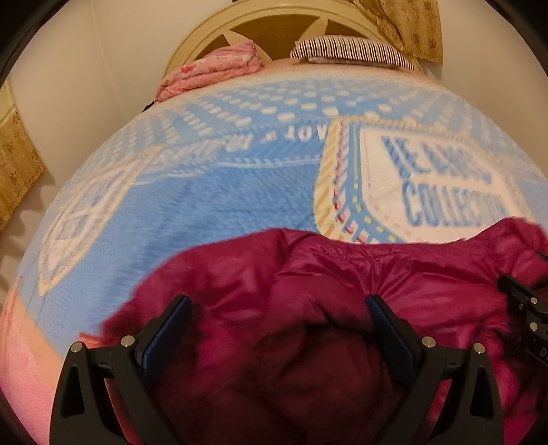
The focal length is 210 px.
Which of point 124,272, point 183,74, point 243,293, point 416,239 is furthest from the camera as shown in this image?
point 183,74

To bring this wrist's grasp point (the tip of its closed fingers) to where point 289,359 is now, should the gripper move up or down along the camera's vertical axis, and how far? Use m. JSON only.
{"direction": "down", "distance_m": 0.018}

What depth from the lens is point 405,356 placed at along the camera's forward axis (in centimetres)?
5.9

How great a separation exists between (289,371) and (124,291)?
0.15 meters

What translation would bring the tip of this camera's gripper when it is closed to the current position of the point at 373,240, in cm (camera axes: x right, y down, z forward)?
(7.2, -3.1, 1.2)

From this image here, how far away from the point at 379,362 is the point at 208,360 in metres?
0.08

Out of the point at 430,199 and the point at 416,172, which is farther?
the point at 416,172

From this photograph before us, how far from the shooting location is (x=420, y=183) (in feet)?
0.56

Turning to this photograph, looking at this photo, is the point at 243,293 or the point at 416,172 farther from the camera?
the point at 416,172

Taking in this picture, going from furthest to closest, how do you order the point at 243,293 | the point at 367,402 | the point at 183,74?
the point at 183,74 > the point at 243,293 > the point at 367,402

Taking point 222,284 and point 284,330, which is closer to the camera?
point 284,330

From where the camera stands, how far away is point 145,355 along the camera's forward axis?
56mm

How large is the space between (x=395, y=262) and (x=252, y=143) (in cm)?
22.5

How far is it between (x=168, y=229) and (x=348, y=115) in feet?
1.00

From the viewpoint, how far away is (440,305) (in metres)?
0.09

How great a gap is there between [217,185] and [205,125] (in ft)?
0.73

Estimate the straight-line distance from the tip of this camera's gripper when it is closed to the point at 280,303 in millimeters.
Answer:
34

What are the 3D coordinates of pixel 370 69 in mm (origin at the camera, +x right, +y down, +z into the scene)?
(416, -734, 644)

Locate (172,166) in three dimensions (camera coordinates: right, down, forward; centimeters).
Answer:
(-14.5, -9.7, 26.0)

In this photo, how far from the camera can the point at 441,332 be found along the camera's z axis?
0.08 meters

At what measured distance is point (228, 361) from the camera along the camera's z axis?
85 millimetres

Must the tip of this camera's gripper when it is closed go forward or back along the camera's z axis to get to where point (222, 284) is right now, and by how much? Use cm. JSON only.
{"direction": "back", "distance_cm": 2.0}

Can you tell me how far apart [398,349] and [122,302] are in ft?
0.64

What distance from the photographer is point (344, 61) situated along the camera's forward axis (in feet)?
2.40

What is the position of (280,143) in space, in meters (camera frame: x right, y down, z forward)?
(0.006, -0.114, 0.245)

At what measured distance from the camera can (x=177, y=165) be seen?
0.850 ft

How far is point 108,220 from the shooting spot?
0.21 metres
